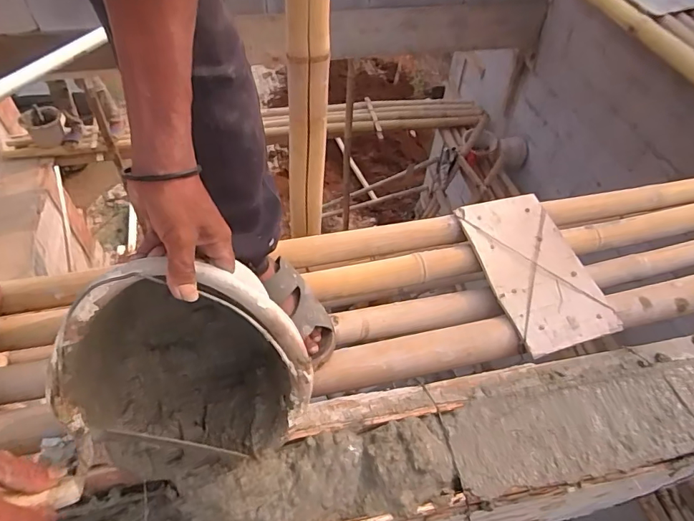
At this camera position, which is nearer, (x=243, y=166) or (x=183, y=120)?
(x=183, y=120)

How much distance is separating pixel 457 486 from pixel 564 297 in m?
0.409

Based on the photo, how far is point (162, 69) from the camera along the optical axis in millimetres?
355

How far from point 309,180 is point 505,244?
1.261 feet

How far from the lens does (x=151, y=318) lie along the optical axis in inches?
21.67

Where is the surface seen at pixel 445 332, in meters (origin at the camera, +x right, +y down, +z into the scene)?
(0.163, 0.119, 0.766)

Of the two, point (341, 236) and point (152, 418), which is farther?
point (341, 236)

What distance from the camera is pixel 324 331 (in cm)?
72.6

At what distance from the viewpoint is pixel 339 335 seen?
76.3 cm

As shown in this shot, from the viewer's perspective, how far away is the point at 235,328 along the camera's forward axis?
602 millimetres

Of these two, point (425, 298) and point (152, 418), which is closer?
point (152, 418)

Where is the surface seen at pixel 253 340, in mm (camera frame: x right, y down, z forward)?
(-122, 104, 605)

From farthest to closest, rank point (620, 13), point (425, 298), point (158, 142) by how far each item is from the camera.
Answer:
1. point (620, 13)
2. point (425, 298)
3. point (158, 142)

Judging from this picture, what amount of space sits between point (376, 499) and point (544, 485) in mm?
195

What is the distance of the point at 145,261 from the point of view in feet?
1.359

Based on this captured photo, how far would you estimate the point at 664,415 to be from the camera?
590 mm

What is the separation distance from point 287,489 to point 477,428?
9.32 inches

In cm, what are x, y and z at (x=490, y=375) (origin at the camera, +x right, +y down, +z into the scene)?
(20.1, 16.0, 64.7)

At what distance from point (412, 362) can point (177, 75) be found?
0.537 meters

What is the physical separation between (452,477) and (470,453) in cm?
3.5

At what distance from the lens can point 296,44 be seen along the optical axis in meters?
0.678

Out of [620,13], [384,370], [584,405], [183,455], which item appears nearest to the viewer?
[183,455]

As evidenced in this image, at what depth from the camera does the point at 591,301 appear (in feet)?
2.571
